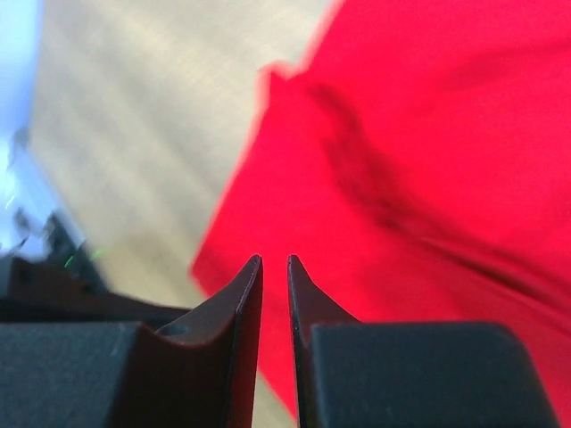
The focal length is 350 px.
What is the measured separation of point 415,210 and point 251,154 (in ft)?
0.39

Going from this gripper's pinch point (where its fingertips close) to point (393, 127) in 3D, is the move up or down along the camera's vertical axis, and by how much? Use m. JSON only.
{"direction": "up", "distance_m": 0.065}

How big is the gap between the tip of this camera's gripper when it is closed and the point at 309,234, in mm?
79

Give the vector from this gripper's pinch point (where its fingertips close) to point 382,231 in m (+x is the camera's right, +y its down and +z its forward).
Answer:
(0.058, -0.011, 0.044)

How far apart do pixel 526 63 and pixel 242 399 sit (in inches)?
6.44

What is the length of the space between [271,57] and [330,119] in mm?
69

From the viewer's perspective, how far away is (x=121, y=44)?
1.137 ft

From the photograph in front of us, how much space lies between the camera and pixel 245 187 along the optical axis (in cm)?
25.2

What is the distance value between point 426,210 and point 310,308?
0.11 metres

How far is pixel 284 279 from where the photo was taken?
24.3 cm

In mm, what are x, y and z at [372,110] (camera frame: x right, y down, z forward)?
(45, -57, 188)

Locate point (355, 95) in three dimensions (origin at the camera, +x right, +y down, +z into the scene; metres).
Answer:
(0.037, -0.066, 0.193)

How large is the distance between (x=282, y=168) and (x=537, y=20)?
0.479ft

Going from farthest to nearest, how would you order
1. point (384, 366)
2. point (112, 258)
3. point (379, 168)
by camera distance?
point (112, 258)
point (379, 168)
point (384, 366)

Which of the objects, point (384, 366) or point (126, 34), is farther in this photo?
point (126, 34)

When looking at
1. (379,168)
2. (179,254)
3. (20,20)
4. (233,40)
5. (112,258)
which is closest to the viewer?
(379,168)

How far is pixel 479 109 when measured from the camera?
0.15 metres

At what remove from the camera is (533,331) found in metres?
0.15

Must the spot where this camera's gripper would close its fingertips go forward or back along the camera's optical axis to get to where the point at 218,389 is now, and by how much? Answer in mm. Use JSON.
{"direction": "back", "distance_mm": 91}

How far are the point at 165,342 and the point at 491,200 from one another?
0.16 meters

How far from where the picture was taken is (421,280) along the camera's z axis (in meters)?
0.18

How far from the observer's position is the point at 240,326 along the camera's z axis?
0.08 metres

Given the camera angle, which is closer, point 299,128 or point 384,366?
point 384,366

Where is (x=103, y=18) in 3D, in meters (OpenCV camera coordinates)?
(-0.194, -0.208, 0.363)

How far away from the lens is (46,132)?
1.640ft

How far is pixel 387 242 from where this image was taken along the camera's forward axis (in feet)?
0.63

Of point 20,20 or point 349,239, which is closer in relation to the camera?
point 349,239
